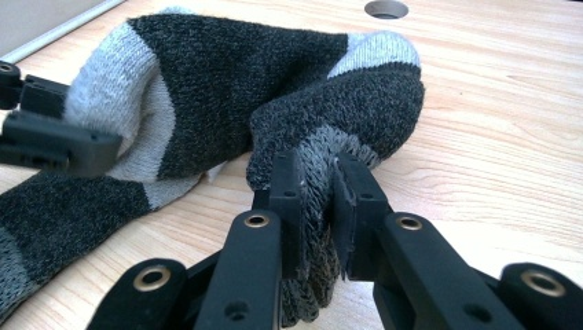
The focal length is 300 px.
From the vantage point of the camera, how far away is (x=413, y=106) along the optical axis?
0.124 m

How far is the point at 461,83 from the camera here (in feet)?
0.847

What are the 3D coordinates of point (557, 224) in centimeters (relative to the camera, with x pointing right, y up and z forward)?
(15.9, -3.6, 17.7)

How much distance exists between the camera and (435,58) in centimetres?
28.2

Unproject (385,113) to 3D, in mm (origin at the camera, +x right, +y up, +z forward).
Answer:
(36, 20, 115)

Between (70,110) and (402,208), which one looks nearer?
(70,110)

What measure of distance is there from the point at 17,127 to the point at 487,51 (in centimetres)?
34.9

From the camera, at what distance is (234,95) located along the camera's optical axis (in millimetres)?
156

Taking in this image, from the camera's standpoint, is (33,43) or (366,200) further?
(33,43)

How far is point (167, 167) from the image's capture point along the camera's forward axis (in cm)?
16.6

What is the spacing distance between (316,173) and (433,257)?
0.154ft

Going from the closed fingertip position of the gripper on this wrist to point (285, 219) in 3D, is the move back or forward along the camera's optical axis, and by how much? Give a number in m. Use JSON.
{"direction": "back", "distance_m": 0.036}

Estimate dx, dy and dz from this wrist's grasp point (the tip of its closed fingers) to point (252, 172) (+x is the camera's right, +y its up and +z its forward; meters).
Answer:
(-0.025, 0.003, 0.010)

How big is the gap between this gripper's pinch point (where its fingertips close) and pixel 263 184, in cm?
2.0

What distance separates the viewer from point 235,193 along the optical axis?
0.199m

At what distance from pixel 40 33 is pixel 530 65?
0.499 metres

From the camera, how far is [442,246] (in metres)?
0.063

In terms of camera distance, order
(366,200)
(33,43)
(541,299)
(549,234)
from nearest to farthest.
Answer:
(541,299) → (366,200) → (549,234) → (33,43)

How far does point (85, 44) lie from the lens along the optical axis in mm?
329

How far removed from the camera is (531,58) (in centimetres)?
27.6

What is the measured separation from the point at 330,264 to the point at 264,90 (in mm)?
95

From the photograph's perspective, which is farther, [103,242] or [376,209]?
[103,242]

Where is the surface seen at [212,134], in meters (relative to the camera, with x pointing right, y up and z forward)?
(-0.043, 0.017, 0.166)

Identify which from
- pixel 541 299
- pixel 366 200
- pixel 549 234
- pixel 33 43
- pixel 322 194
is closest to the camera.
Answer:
pixel 541 299

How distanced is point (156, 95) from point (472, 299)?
0.397 ft

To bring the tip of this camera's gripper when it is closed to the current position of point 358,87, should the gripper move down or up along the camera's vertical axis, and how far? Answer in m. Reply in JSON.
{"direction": "up", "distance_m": 0.038}

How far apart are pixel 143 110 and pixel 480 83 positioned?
10.48 inches
